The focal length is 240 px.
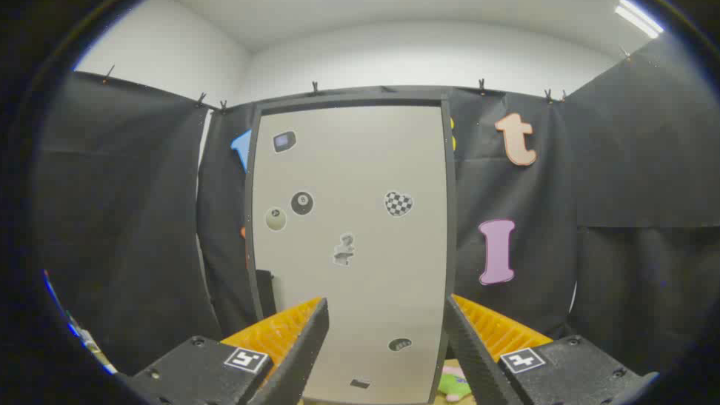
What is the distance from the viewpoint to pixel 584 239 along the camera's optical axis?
0.62 m

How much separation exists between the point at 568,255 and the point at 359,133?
3.107ft

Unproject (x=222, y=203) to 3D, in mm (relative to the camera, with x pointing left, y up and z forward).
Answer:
(758, -1, 1186)

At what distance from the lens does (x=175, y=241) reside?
3.389ft

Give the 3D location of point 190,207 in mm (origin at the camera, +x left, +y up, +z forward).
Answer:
(984, -20, 1150)

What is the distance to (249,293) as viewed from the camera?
1.08 metres

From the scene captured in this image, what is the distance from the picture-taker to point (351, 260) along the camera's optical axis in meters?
0.41

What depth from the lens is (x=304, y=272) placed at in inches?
16.51

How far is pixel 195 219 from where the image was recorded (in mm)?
1196

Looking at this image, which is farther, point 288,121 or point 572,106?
point 572,106

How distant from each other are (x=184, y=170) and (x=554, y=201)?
6.027ft

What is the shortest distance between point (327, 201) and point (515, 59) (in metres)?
1.57

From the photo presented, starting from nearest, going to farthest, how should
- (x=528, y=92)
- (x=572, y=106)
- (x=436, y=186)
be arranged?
(x=436, y=186), (x=572, y=106), (x=528, y=92)

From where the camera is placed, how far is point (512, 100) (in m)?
0.80

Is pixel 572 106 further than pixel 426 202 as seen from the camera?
Yes

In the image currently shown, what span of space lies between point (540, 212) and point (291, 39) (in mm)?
2248

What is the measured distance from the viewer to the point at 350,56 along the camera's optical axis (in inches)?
52.99

